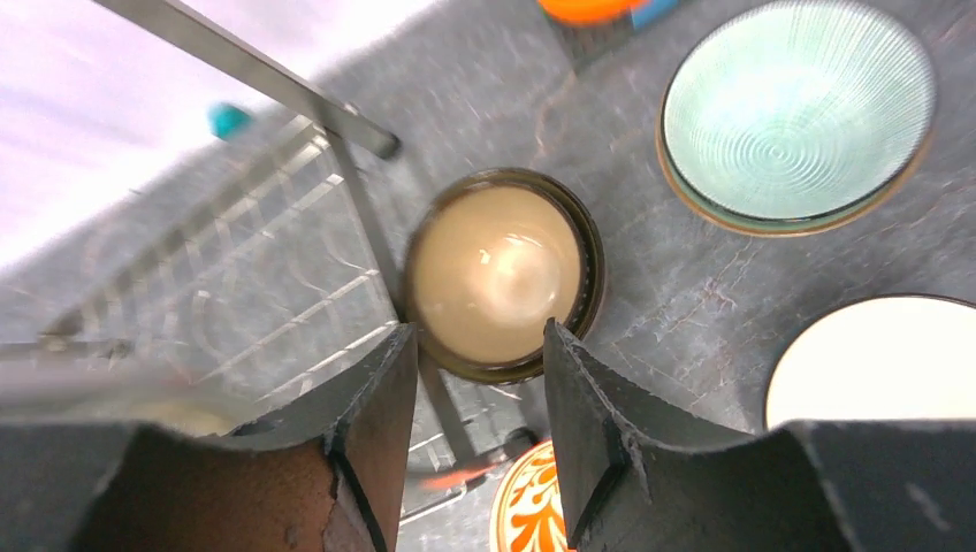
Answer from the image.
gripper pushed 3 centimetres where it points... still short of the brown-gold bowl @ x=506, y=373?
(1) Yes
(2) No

(1)

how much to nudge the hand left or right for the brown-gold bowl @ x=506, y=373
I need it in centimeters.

Right 1.4 centimetres

